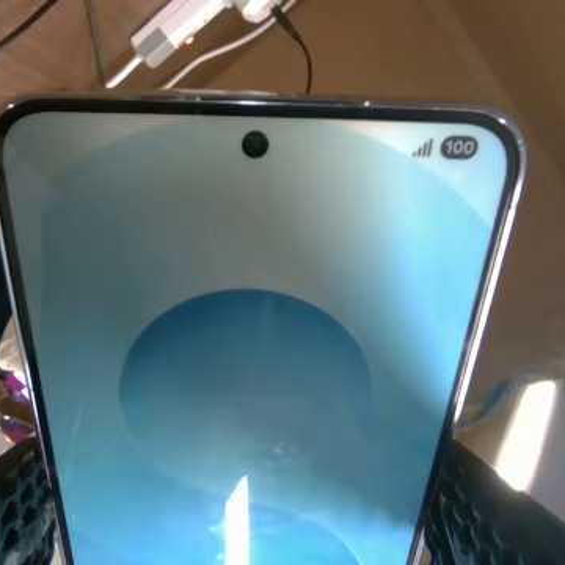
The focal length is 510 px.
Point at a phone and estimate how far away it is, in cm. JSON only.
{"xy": [253, 240], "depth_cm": 7.0}
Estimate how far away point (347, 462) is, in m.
0.086
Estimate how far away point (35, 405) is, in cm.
8.2
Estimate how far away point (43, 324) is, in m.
0.076
